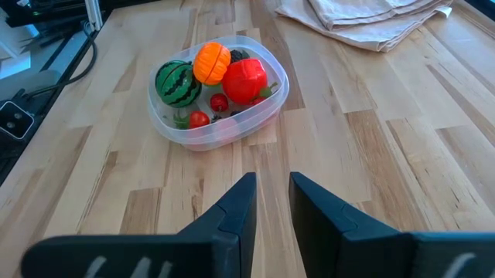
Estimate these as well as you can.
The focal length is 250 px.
Query: Would the striped melon turn out too wide for fingers spreading to 20 millimeters?
Result: yes
Query: in the photo, does the tupperware have to go down or up to get to the striped melon?
Result: up
